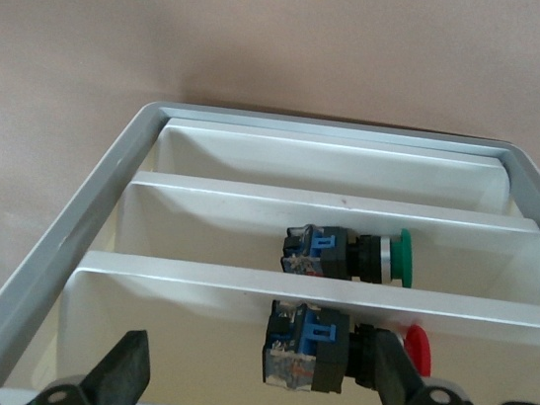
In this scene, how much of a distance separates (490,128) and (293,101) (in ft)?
0.48

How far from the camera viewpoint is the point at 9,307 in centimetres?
15.7

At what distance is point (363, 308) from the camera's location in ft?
0.58

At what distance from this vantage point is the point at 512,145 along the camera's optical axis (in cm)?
27.6

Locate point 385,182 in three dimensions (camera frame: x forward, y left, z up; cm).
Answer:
(29.2, -8.9, 1.6)

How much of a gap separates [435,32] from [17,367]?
287 mm

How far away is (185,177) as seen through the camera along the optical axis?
9.43 inches

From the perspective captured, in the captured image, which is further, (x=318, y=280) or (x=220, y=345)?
(x=220, y=345)

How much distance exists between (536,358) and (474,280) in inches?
2.71

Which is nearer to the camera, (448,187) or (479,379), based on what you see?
(479,379)

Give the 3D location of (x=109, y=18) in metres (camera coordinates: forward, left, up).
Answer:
(0.273, 0.112, 0.129)

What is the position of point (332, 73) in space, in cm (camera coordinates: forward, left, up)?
(27.1, -4.4, 9.1)

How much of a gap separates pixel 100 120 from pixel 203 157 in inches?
4.09

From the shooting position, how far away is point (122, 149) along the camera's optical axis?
0.805 feet

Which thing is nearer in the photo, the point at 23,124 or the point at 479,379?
the point at 479,379

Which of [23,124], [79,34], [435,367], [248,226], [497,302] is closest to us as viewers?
[497,302]

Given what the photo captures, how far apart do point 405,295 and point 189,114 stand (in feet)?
0.66

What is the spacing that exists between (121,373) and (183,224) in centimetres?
13.3

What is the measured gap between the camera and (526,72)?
0.812 ft

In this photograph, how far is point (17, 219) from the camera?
1.417 ft

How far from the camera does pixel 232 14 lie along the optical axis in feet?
0.84

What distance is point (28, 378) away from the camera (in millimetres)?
163

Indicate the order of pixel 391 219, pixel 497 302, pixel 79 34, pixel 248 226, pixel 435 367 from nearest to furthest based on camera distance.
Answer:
pixel 497 302
pixel 435 367
pixel 391 219
pixel 248 226
pixel 79 34
